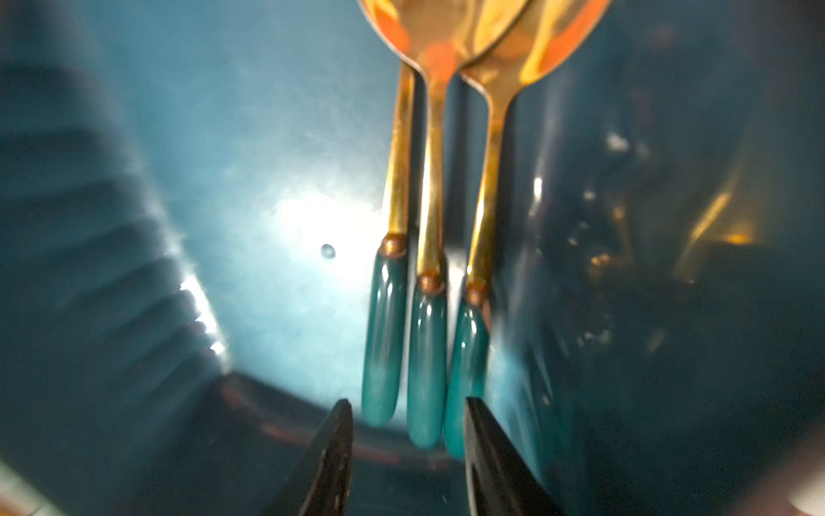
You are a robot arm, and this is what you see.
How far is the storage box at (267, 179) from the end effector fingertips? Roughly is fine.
Something like 0.09 metres.

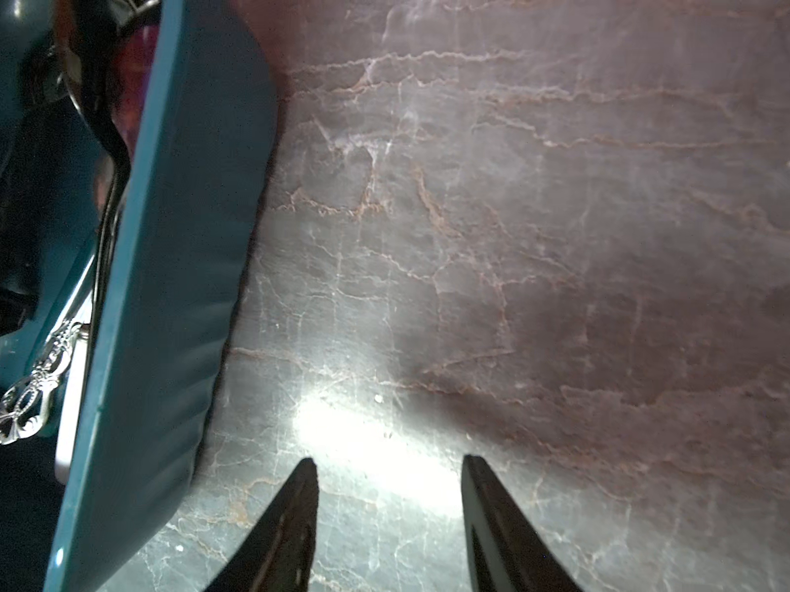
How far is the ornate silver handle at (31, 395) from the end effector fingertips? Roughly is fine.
Something like 0.19 metres.

